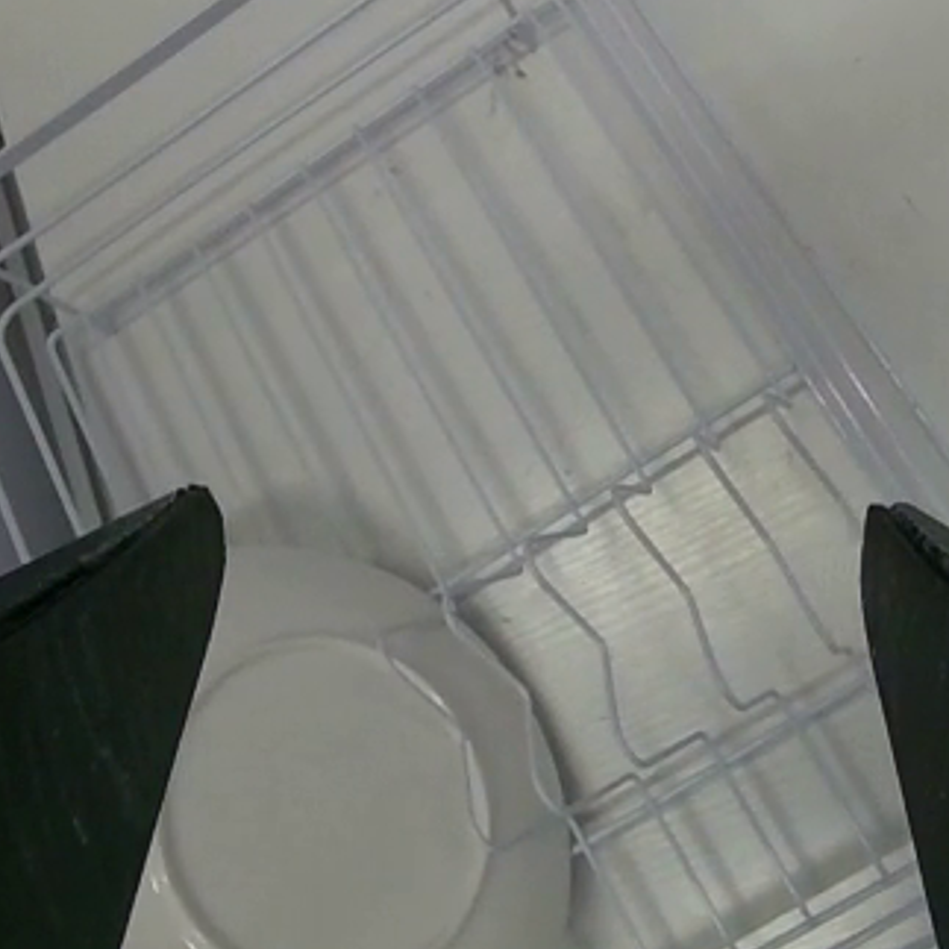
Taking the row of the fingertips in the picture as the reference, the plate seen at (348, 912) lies below it.
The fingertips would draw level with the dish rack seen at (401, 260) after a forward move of 281 millimetres.
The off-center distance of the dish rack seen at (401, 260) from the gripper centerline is 78 millimetres left.
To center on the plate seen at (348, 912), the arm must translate left.
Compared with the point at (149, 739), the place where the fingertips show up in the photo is higher.
